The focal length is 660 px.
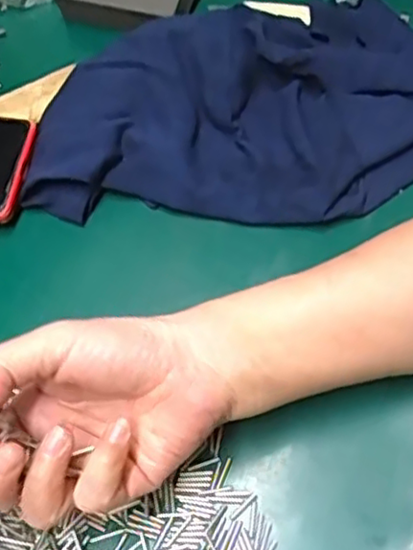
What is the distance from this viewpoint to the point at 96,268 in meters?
0.418

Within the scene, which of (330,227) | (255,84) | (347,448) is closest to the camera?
(347,448)

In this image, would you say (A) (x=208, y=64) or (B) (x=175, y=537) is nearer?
(B) (x=175, y=537)

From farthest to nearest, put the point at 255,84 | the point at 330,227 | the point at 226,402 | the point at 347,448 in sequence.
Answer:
1. the point at 255,84
2. the point at 330,227
3. the point at 347,448
4. the point at 226,402

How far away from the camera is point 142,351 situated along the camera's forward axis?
11.52 inches

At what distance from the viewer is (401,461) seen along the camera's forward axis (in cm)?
33.0

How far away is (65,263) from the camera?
0.420 metres

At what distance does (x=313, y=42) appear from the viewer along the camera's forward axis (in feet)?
1.470

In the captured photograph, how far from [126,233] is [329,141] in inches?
5.53

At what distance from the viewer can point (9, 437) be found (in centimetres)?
27.1

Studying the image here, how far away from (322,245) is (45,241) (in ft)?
0.576

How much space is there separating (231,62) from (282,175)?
91mm

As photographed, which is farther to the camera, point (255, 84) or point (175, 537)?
point (255, 84)

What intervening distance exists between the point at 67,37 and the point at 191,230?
220mm

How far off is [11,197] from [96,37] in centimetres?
17.7

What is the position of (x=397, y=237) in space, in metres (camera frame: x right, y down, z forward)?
(0.095, -0.019, 0.328)

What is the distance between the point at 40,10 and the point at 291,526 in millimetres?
430

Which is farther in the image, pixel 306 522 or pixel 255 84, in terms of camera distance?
pixel 255 84

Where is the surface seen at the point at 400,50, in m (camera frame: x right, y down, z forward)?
(0.131, -0.151, 0.448)

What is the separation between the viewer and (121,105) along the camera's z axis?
43.4 centimetres

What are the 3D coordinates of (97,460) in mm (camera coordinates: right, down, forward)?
(-46, 79, 280)

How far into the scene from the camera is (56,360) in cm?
28.4

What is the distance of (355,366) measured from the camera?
31.4 cm
